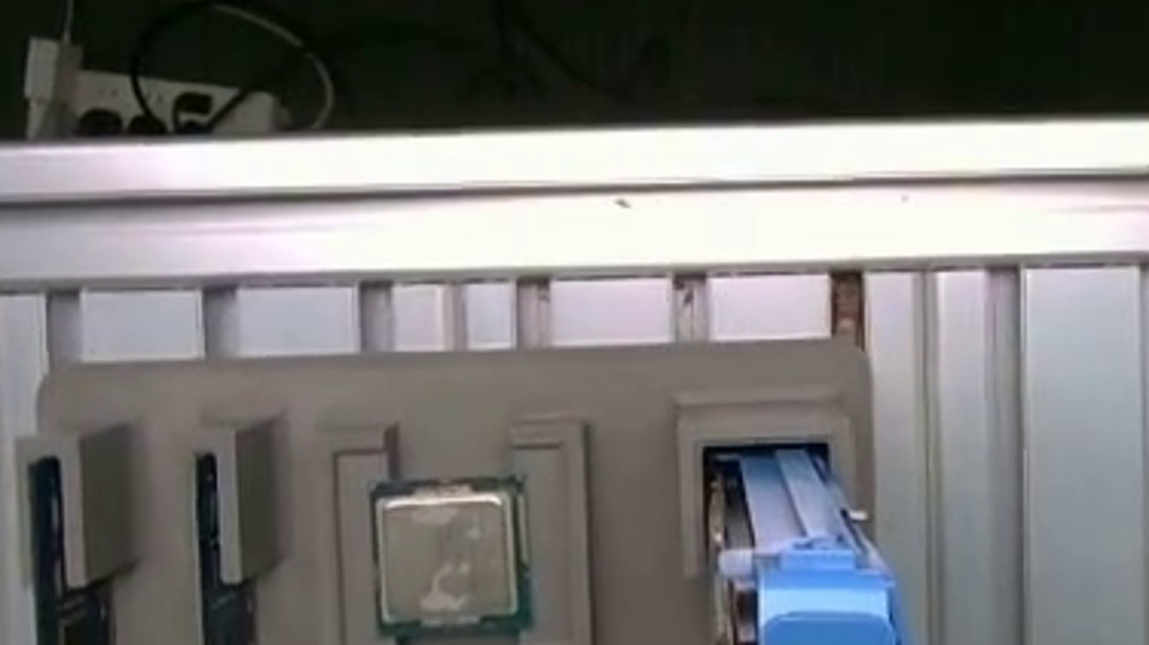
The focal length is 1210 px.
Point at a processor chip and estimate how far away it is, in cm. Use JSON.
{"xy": [444, 530], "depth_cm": 28.8}
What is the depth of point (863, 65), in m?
1.150
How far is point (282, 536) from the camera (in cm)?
29.5
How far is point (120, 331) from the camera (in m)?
0.304
